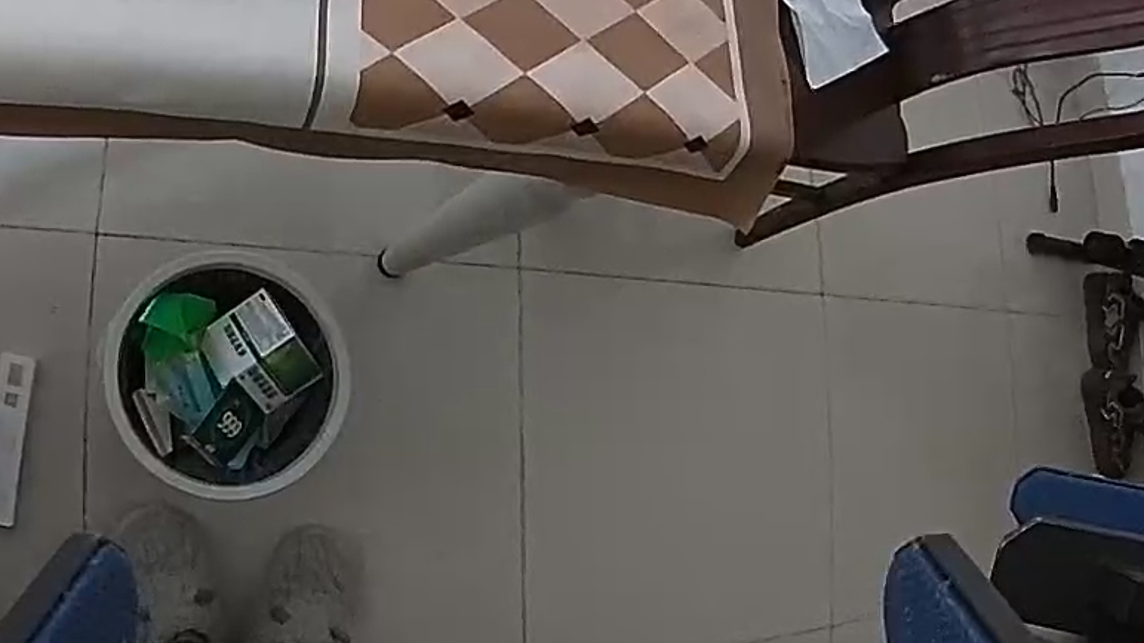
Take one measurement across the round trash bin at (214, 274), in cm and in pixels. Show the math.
Physical size ≈ 24.4 cm
Edges: (159, 268), (291, 484)
Size in pixels = sqrt((291 - 159)^2 + (484 - 268)^2) = 253 px
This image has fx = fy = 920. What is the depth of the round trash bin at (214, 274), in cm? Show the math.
Distance = focal length * physical size / size in pixels = 920 * 24.4 / 253 = 88.7 cm
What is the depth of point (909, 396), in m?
1.556
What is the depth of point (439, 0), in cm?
51.1
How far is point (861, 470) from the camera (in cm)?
147.8
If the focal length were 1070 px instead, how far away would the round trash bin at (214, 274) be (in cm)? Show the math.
Distance = focal length * physical size / size in pixels = 1070 * 24.4 / 253 = 103.2 cm
